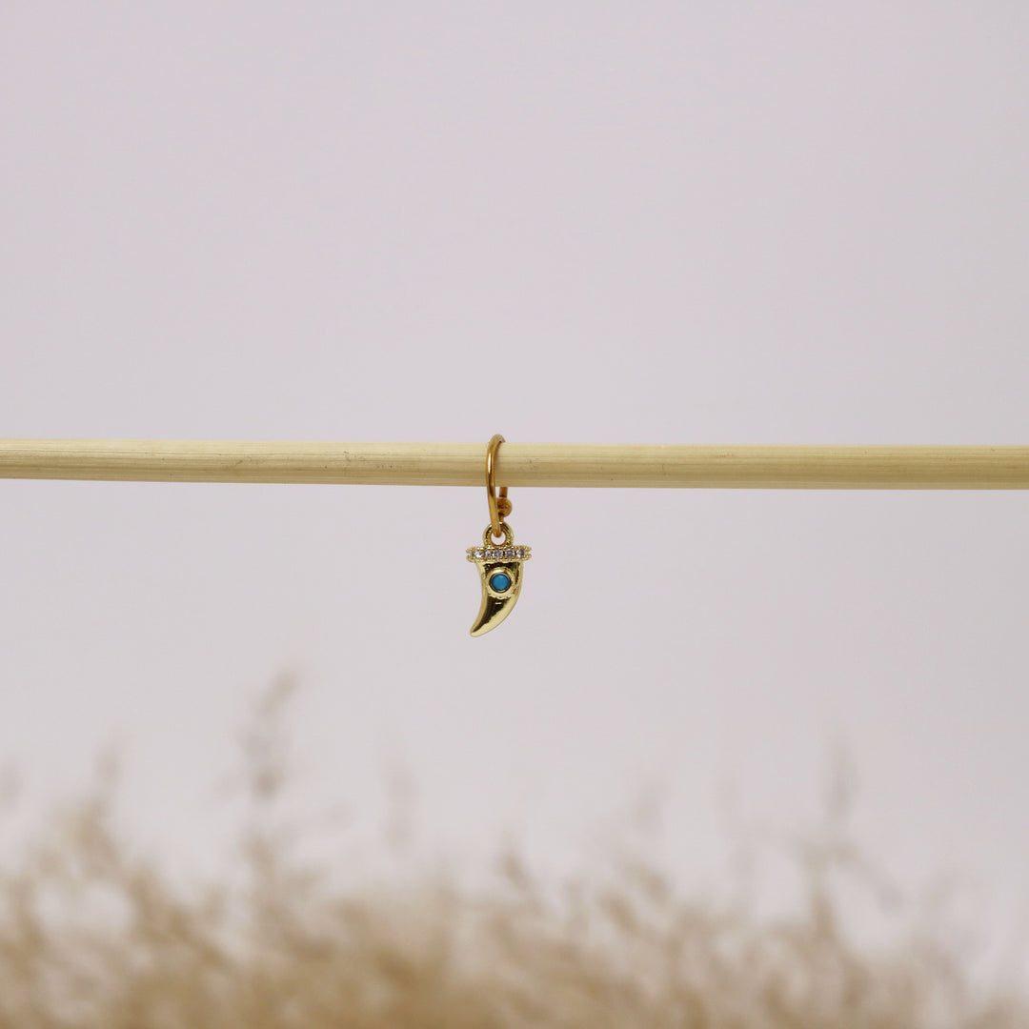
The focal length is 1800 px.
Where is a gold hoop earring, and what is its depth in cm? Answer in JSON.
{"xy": [496, 554], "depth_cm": 19.3}
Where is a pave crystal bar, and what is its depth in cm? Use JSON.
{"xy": [499, 553], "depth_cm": 19.3}
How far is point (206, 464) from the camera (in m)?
0.190
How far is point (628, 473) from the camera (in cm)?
18.4
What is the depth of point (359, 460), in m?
0.187
